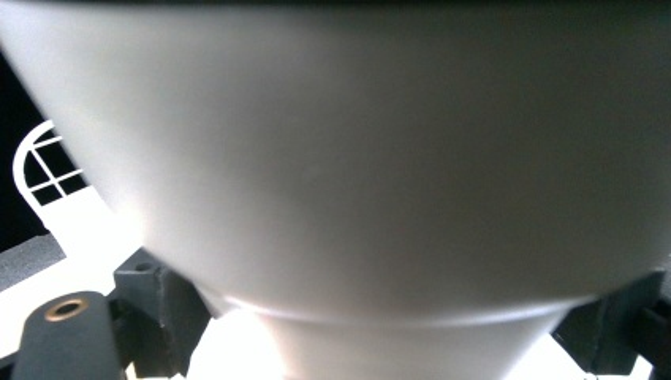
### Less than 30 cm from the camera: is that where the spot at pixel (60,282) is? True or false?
false

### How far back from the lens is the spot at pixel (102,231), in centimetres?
approx. 20.2 cm

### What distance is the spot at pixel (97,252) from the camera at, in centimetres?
approx. 19.0 cm

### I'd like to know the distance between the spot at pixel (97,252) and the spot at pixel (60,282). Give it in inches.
approx. 13.1 in

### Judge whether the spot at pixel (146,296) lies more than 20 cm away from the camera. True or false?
false

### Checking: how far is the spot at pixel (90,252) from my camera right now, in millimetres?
approx. 190 mm

